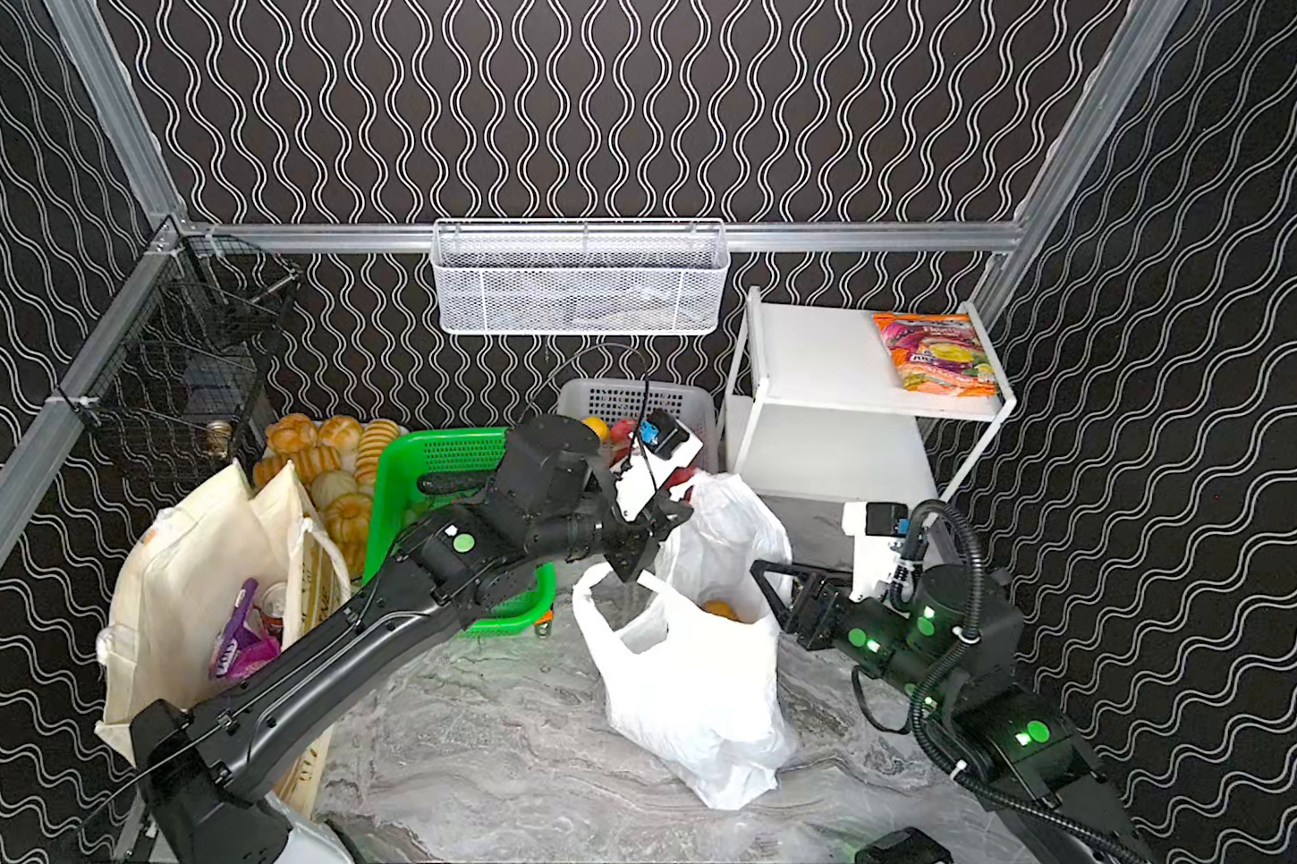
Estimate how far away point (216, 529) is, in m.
0.792
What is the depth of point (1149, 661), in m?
0.751
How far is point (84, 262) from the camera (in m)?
0.779
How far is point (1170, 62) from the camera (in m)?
0.742
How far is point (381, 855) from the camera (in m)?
0.796
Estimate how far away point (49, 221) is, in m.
0.719
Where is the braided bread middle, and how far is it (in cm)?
(336, 457), 116.4 cm
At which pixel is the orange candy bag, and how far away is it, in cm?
(932, 354), 81.2 cm
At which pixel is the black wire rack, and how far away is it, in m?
(178, 380), 0.941 m
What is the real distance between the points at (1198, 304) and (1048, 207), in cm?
29.2
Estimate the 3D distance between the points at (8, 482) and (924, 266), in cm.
118.7
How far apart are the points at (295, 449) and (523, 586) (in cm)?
79.4
